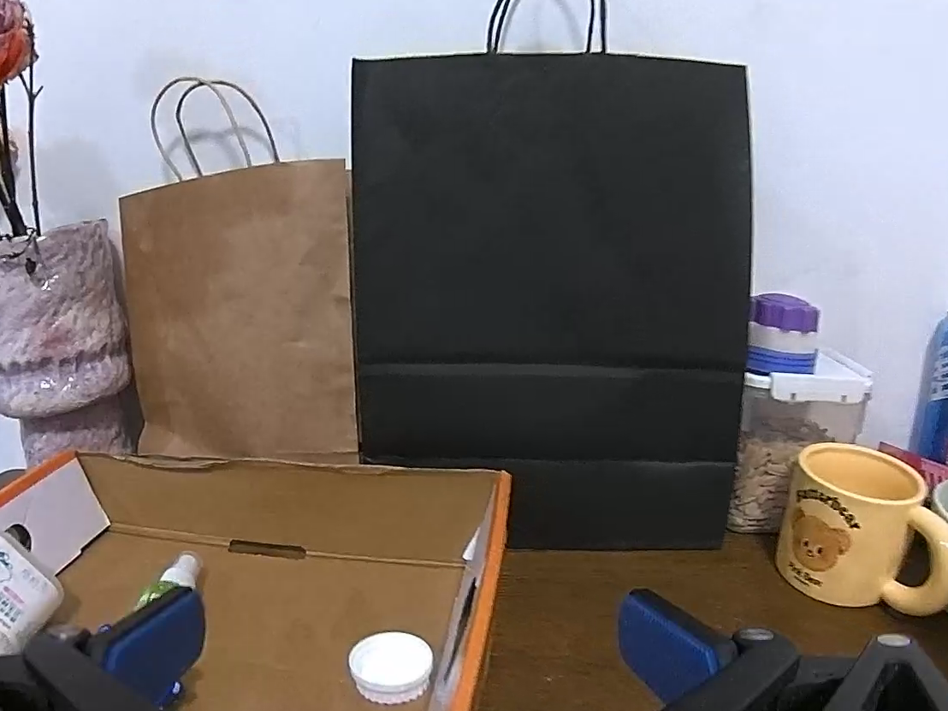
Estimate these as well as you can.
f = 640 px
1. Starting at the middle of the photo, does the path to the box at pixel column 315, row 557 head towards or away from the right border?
away from
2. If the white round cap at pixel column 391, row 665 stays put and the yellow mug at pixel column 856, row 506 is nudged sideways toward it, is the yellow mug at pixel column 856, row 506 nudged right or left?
left
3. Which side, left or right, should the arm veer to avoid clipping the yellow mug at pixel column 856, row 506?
left
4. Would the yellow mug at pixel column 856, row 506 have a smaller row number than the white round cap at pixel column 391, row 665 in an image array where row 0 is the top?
yes
